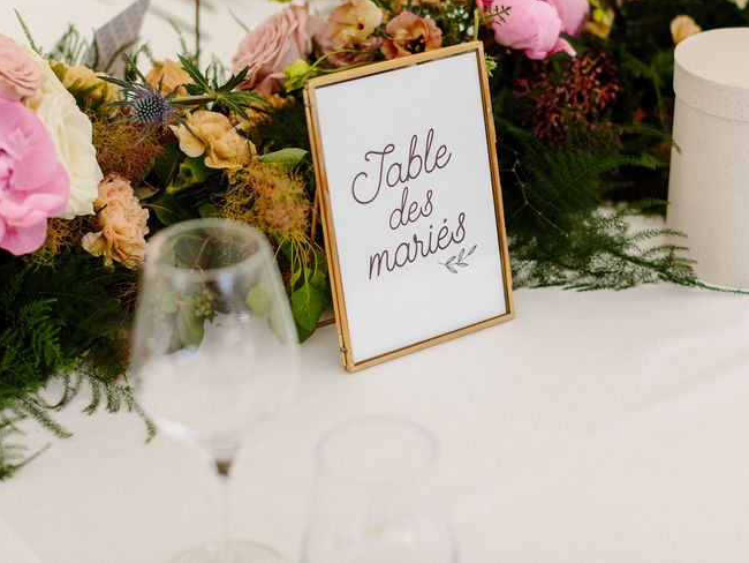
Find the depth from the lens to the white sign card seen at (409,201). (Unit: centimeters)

I'd estimate 107.0 cm.

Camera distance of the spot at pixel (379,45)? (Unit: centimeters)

109.6 cm from the camera.

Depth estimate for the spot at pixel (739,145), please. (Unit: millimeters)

Maybe 1105 mm.

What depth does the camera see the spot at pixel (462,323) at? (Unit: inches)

It's roughly 42.9 in from the lens.

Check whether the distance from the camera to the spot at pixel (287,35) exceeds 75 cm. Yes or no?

Yes.

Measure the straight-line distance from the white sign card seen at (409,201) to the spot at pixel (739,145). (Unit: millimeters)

Just about 216 mm.

